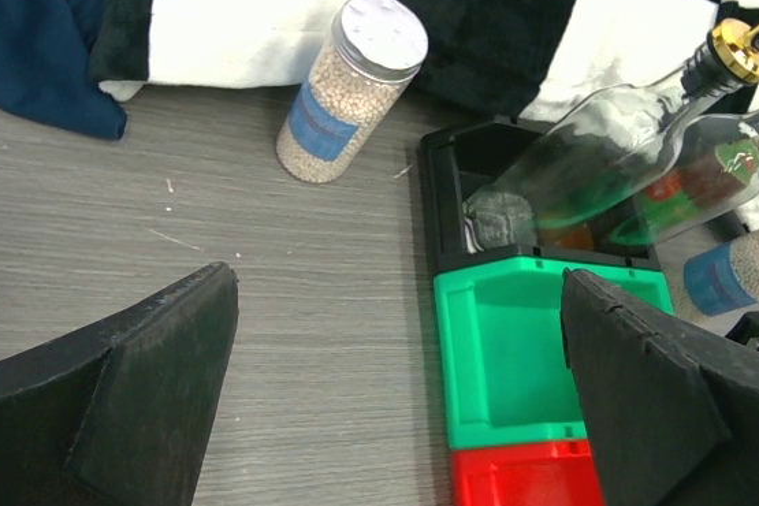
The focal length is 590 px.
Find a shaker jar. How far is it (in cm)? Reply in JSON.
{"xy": [372, 51], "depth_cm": 33.9}
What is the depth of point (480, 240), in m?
0.440
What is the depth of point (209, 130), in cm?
43.8
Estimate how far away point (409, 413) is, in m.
0.413
